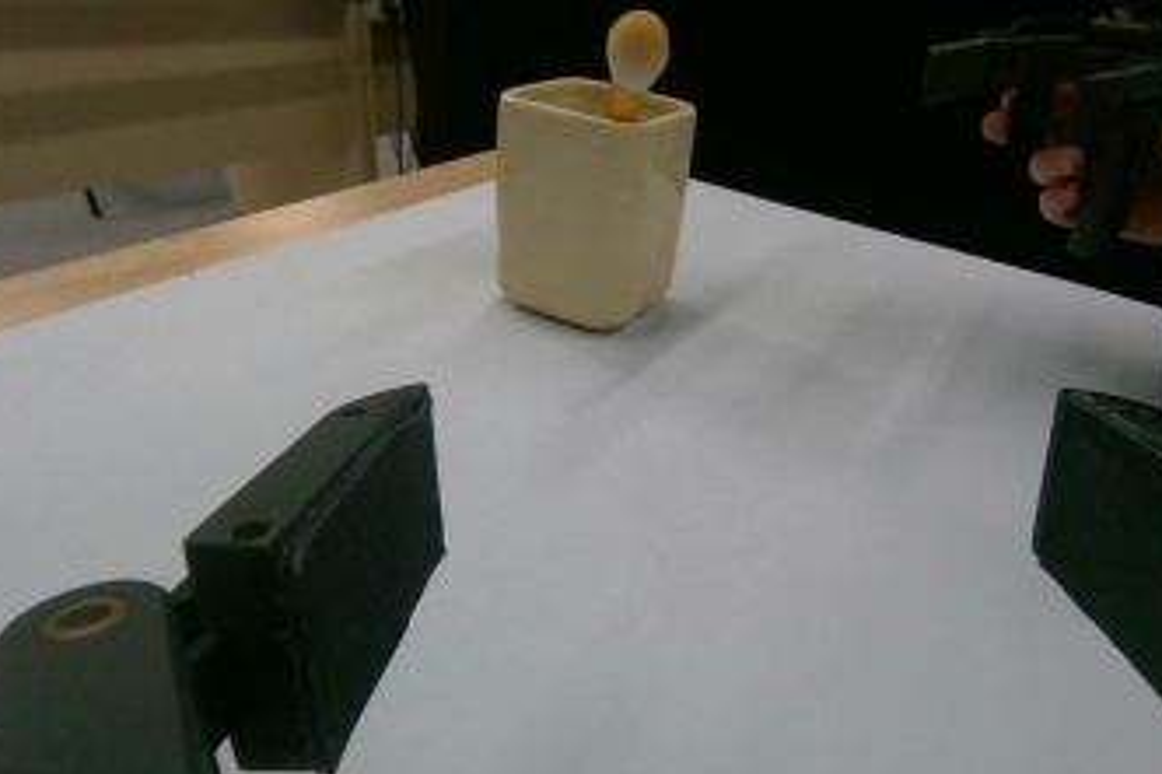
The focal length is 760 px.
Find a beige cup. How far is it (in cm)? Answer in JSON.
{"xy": [593, 169], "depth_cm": 35.9}
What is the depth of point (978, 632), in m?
0.27
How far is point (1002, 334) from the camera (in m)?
0.47
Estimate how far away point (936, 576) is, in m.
0.29
